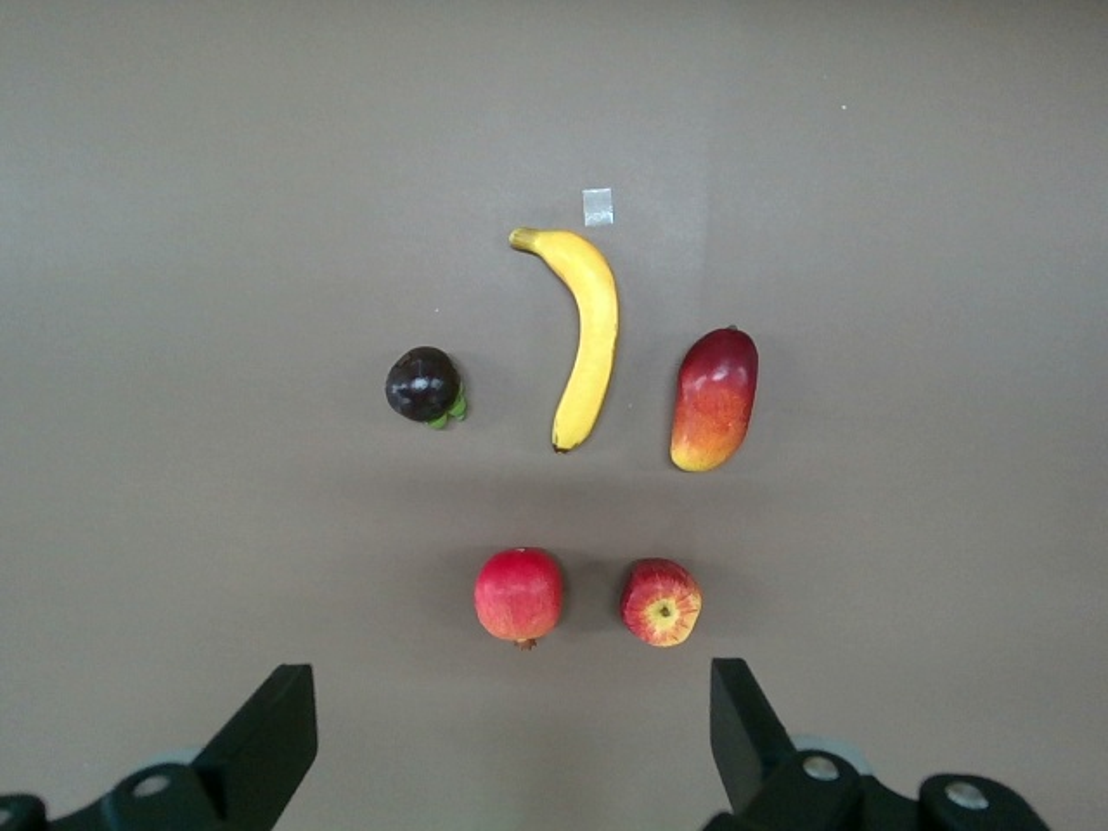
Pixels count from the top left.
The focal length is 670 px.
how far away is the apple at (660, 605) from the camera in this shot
22.0 inches
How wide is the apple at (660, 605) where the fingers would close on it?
2.6 inches
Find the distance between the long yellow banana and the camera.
21.3 inches
